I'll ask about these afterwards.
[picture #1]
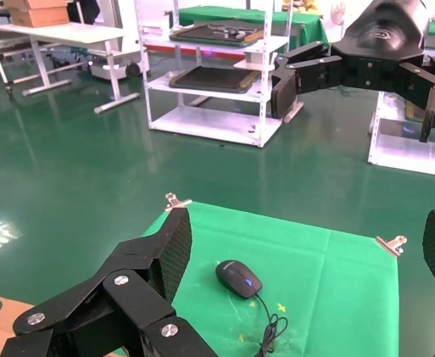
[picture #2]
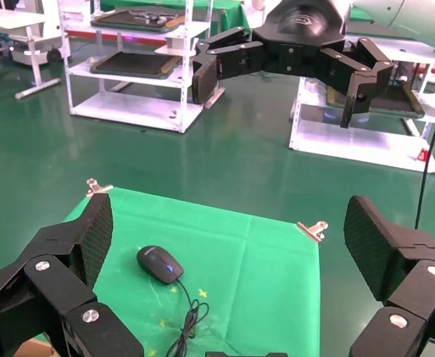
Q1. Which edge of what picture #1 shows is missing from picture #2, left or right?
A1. left

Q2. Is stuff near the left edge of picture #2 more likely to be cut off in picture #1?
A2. no

